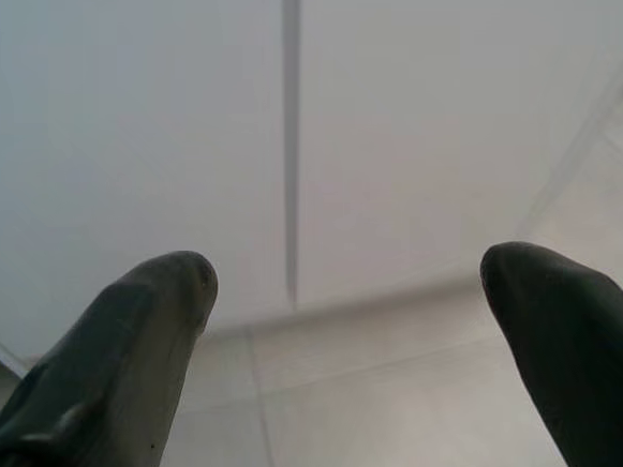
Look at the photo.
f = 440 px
- Quick one: the spot at x=559, y=331 or the spot at x=538, y=165, which is farther out from the camera?
A: the spot at x=559, y=331
B: the spot at x=538, y=165
- B
- Quick one: the spot at x=326, y=176 or the spot at x=222, y=55, which is farther out from the camera?
A: the spot at x=326, y=176
B: the spot at x=222, y=55
- A
- Quick one: the spot at x=569, y=73 or the spot at x=203, y=60, which is farther out from the camera?
A: the spot at x=203, y=60
B: the spot at x=569, y=73
- B
- For this image, determine the depth of the spot at x=485, y=286.
A: 6.8 cm
B: 10.2 cm
- B
